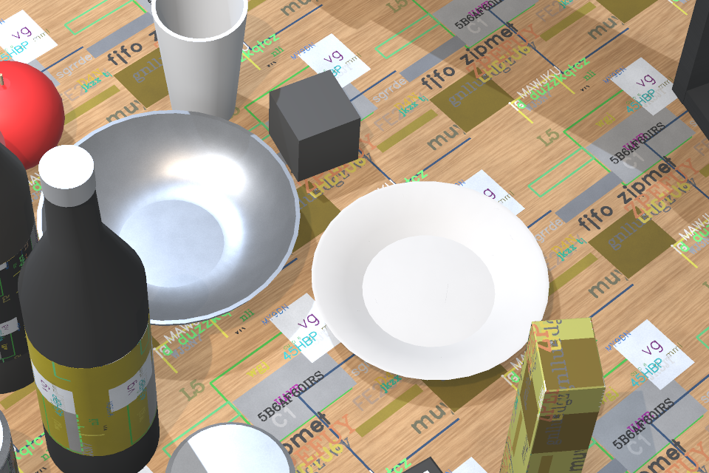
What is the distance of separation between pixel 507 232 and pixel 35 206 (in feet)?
1.122

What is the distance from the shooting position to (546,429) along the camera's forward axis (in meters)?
1.159

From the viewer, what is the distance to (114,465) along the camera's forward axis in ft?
4.177

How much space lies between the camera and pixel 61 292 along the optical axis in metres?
1.123

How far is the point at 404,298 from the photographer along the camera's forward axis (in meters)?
1.379

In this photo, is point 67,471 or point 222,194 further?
point 222,194

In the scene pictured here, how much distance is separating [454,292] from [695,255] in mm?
181

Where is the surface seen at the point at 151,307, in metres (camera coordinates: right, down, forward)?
(-0.142, 0.049, 1.361)

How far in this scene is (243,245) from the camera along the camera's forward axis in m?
1.397

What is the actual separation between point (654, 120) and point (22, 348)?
514mm

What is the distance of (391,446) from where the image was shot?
4.318 feet

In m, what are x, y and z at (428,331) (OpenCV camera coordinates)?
(0.052, 0.066, 1.364)

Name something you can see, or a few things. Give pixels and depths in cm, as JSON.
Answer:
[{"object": "bowl", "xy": [193, 209], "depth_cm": 141.5}, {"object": "plate", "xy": [430, 280], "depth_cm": 138.8}]

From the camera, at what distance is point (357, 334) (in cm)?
134.8

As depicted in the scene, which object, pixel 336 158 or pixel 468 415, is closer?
pixel 468 415

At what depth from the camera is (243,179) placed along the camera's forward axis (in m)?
1.417

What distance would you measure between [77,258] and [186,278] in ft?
0.902
